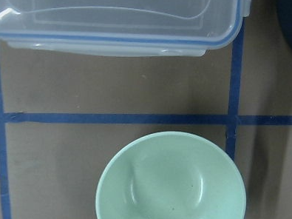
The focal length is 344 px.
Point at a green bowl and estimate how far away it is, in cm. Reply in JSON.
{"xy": [171, 199], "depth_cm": 36.1}
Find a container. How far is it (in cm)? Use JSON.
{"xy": [106, 3], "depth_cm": 32.1}
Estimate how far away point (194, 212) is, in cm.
36.0
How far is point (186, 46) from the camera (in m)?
0.256
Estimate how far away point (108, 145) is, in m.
0.356
